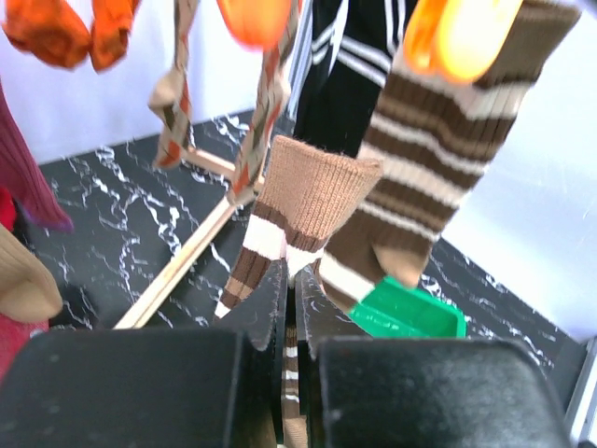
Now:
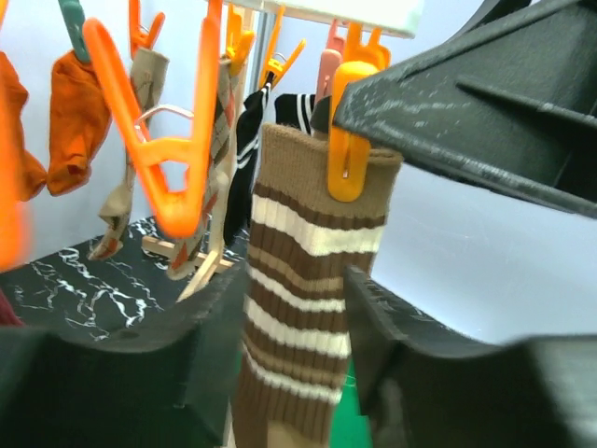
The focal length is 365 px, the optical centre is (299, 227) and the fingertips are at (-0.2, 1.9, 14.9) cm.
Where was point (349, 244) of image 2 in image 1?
[495, 103]
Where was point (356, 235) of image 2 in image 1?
[503, 93]
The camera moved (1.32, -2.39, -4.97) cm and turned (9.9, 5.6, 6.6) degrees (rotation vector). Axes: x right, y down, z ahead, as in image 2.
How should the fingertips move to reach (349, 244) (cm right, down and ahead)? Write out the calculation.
In image 1: (495, 103)
Lens distortion: small
With the camera's turn undone = (495, 103) rotated by (-9.9, -5.6, -6.6) degrees = (433, 156)
Shift in y = 156 - 244 = -88 px
Pixels from centre = 156 - 227 = -71 px
Depth = (focal length · move down - pixels from centre · move ahead) / shift = (365 · (-2.39) - (-71) · (-4.97)) / (-88) = (-872.35 - 352.87) / (-88) = -1225.22 / (-88) = 13.9 cm
Right of the camera = (x - centre x) · depth / focal length = (349 - 299) · 13.9 / 365 = 1.9 cm
Down from the camera = (y - centre y) · depth / focal length = (244 - 227) · 13.9 / 365 = 0.6 cm
Offset = (right, down, depth) - fingertips = (1.9, 0.6, 13.9) - (-0.2, 1.9, 14.9) = (2.1, -1.3, -1.0) cm
If I closed now, would that point be between the fingertips? maybe
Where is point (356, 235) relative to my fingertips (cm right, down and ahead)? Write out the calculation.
In image 1: (503, 93)
Lens distortion: small
With the camera's turn undone = (503, 93) rotated by (-9.9, -5.6, -6.6) degrees = (438, 147)
Shift in y = 147 - 235 = -88 px
Pixels from centre = 147 - 227 = -80 px
Depth = (focal length · move down - pixels from centre · move ahead) / shift = (365 · (-2.39) - (-80) · (-4.97)) / (-88) = (-872.35 - 397.6) / (-88) = -1269.95 / (-88) = 14.4 cm
Right of the camera = (x - centre x) · depth / focal length = (356 - 299) · 14.4 / 365 = 2.2 cm
Down from the camera = (y - centre y) · depth / focal length = (235 - 227) · 14.4 / 365 = 0.3 cm
Offset = (right, down, depth) - fingertips = (2.2, 0.3, 14.4) - (-0.2, 1.9, 14.9) = (2.4, -1.6, -0.5) cm
If I closed now, would that point be between the fingertips? maybe
